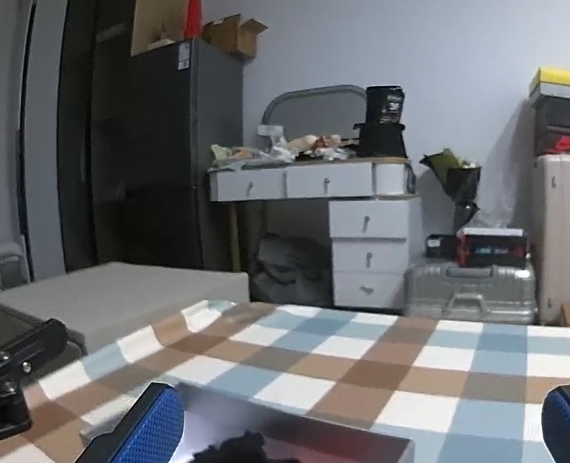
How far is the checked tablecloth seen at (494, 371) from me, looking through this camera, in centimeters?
39.7 cm.
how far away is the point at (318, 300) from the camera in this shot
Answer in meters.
1.982 m.
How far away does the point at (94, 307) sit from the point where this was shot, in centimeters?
59.9 cm.
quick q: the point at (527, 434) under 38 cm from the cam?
Yes.
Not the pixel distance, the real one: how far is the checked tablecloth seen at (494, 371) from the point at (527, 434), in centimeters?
12.6 cm.
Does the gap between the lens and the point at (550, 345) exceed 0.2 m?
Yes.
